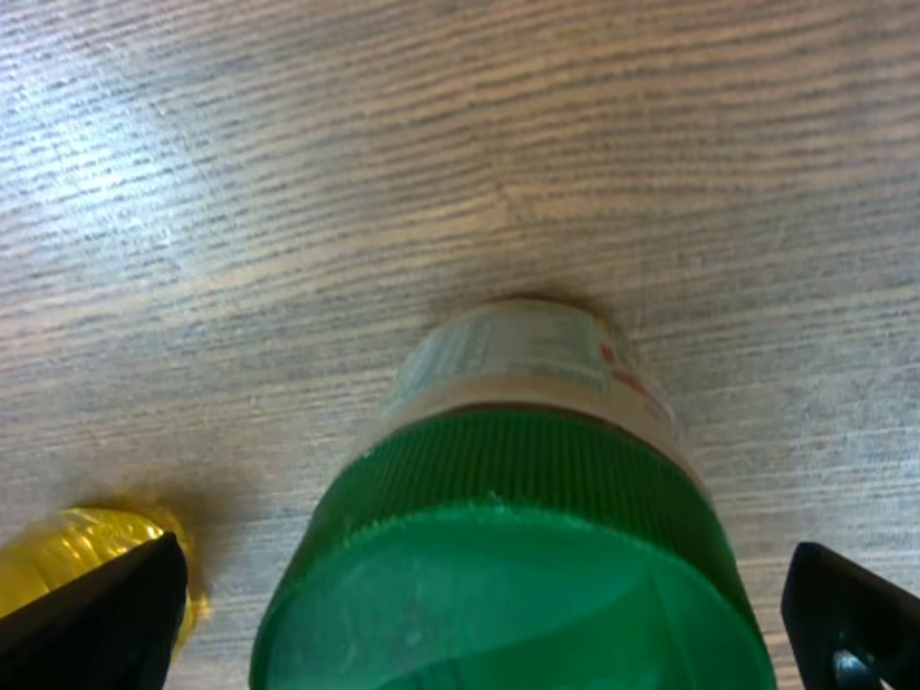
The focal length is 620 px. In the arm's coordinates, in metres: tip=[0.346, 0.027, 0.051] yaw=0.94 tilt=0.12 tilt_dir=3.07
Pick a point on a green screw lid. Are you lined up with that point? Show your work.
Green screw lid: at (514, 562)
Spot straight below the gripper: (483, 572)
Gap right in the image ≈ 0.006 m
Gap up in the image ≈ 0.018 m
Image right, in the arm's axes = (cos(yaw), sin(yaw)) = (cos(0.94), sin(0.94)) = (0.590, 0.808)
Image up, in the arm's axes = (-sin(yaw), cos(yaw)) = (-0.808, 0.590)
Move = gap right · image right + gap up · image up = 0.006 · (0.590, 0.808) + 0.018 · (-0.808, 0.590) = (-0.011, 0.015) m
New position = tip + move = (0.346, 0.027) + (-0.011, 0.015) = (0.335, 0.042) m
Distance to move = √((-0.011)² + 0.015²) = 0.019 m
Lined up (within 0.02 m)? 0.019 < 0.02, so yes
